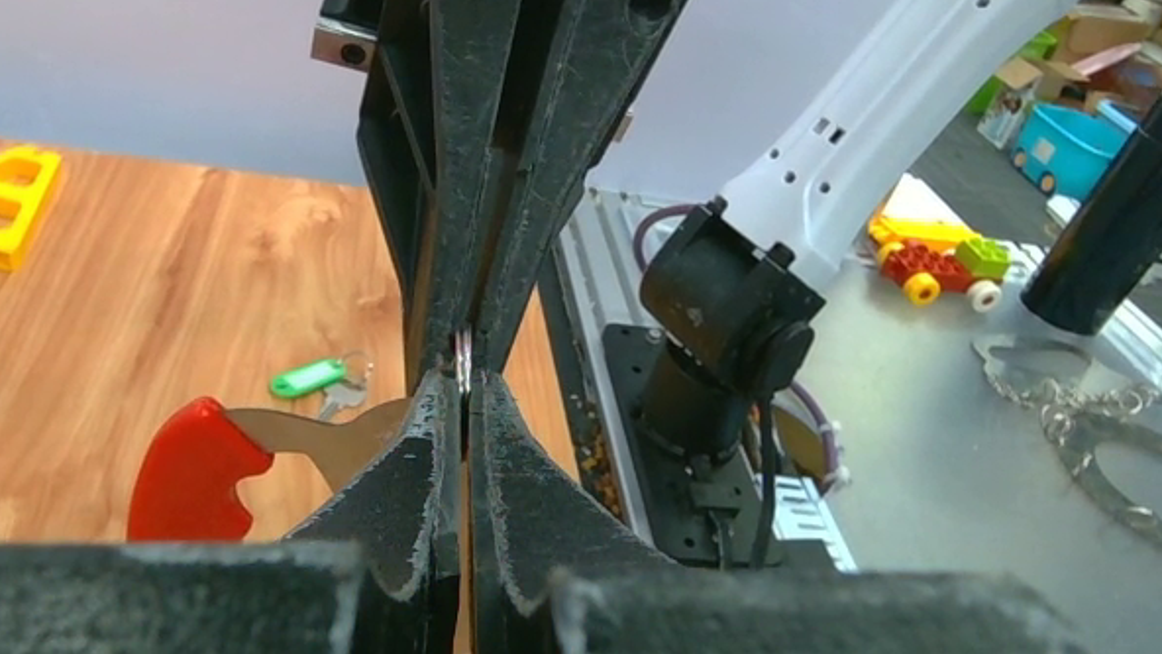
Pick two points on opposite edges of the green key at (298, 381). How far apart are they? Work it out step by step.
True size ≈ 4.6 cm
Edges: (271, 391), (343, 367)
Size in pixels = √((343 − 271)² + (391 − 367)²) = 76 px
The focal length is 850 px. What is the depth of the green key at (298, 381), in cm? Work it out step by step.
Depth = focal length × true size ÷ size in pixels = 850 × 4.6 ÷ 76 = 51.4 cm
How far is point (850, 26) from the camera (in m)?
0.710
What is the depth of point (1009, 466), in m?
0.581
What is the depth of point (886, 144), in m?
0.415
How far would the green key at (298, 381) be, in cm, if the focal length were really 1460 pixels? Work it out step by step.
Depth = focal length × true size ÷ size in pixels = 1460 × 4.6 ÷ 76 = 88.4 cm
